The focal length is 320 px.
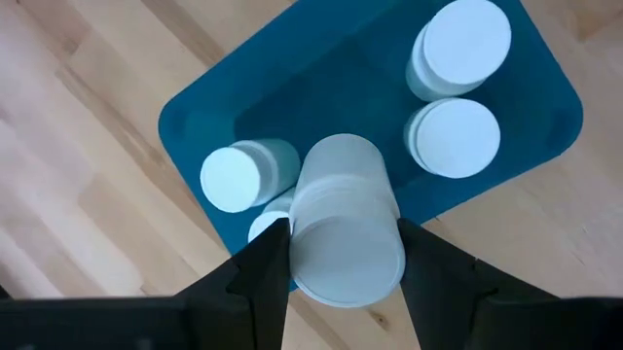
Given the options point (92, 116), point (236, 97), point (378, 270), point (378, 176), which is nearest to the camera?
point (378, 270)

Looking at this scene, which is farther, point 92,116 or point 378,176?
point 92,116

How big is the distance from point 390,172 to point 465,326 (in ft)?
0.519

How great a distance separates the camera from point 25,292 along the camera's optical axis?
312 millimetres

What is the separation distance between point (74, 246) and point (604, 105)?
1.383 feet

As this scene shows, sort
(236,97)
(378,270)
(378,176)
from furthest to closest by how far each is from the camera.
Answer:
1. (236,97)
2. (378,176)
3. (378,270)

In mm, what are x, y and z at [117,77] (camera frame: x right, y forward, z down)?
(-159, 253, -82)

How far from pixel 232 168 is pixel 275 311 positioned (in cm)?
9.8

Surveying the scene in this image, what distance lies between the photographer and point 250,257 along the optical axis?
75 millimetres

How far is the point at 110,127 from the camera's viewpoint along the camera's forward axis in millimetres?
261

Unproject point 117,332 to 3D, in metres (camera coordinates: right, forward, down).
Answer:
(-0.022, 0.036, 0.018)

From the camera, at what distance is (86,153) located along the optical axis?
0.271m

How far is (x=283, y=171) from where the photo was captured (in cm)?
18.7

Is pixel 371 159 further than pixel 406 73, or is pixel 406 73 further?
pixel 406 73

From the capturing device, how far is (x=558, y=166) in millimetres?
195

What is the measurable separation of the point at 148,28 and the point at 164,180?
0.118 m

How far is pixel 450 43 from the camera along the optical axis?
133mm

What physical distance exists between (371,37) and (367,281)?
16.9 cm

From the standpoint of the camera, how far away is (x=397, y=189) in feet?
0.711

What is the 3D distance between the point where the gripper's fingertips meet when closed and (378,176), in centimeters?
2.3

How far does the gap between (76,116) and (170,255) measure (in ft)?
0.472

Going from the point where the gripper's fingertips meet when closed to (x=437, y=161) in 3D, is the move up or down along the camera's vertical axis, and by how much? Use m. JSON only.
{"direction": "up", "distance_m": 0.027}

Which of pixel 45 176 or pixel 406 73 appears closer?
pixel 406 73

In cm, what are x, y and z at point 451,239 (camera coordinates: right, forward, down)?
(9.4, 21.6, 4.2)

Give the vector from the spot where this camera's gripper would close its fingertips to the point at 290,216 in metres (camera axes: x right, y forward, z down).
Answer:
(-0.018, -0.006, -0.007)

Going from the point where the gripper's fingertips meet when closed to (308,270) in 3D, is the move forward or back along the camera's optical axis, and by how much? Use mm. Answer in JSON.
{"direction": "back", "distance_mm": 19}

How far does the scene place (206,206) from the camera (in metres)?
0.180
